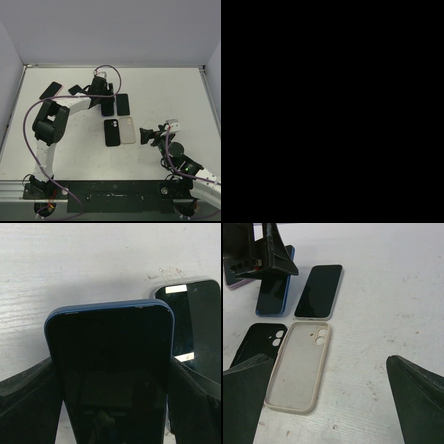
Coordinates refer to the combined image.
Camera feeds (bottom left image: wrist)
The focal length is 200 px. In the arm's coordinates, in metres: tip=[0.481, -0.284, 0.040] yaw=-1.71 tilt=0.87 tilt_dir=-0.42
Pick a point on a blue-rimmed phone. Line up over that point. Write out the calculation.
Blue-rimmed phone: pixel (109, 333)
Spot straight below the gripper: (115, 358)
Error right in the image ≈ -0.014 m
Error up in the image ≈ 0.021 m
Image right, in the arm's axes = (cos(yaw), sin(yaw)) = (cos(-1.71), sin(-1.71)) = (-0.139, -0.990)
Image up, in the arm's axes = (-sin(yaw), cos(yaw)) = (0.990, -0.139)
Move = error right * image right + error up * image up = -0.014 * (-0.139, -0.990) + 0.021 * (0.990, -0.139) = (0.023, 0.011) m
Target = tip + move = (0.481, -0.284) + (0.023, 0.011) = (0.504, -0.273) m
Length of the move = sqrt(0.023^2 + 0.011^2) = 0.025 m
Lined up already (within 0.02 m)? 0.025 >= 0.02, so no
